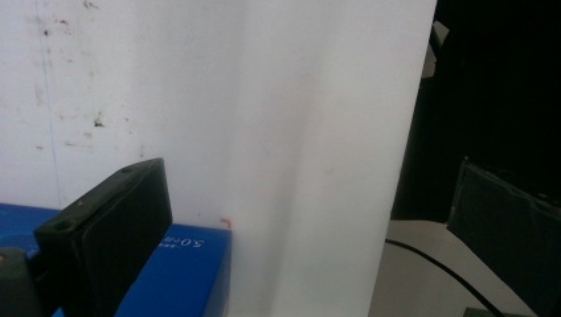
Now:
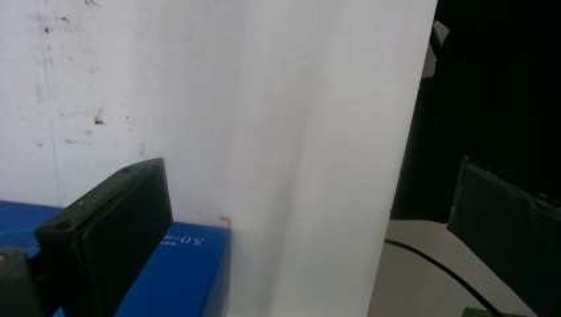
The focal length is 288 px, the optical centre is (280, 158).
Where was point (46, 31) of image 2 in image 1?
[46, 33]
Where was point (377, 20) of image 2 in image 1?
[376, 21]
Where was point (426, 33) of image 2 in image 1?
[426, 33]
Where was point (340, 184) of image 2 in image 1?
[340, 185]
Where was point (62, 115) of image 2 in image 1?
[62, 118]
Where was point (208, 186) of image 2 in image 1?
[208, 188]
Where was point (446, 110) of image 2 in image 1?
[446, 110]
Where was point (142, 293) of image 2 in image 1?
[142, 296]
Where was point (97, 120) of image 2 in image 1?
[96, 123]
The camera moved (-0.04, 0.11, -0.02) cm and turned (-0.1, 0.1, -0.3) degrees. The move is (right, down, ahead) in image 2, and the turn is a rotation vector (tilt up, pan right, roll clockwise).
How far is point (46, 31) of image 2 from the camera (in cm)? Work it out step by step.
Match in image 1: (46, 33)
Lens distortion: small
With the camera's turn undone = (46, 33) rotated by (0.1, -0.1, 0.3) degrees = (46, 31)
Disparity in x = 46 - 46 = 0 px, too small to triangulate
Depth by eye: about 21.9 cm
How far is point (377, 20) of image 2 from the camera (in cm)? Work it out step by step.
Match in image 1: (376, 21)
Lens distortion: small
With the camera's turn undone = (376, 21) rotated by (0.1, -0.1, 0.3) degrees = (376, 21)
Disparity in x = 376 - 377 = -1 px, too small to triangulate
Depth by eye: about 21.6 cm
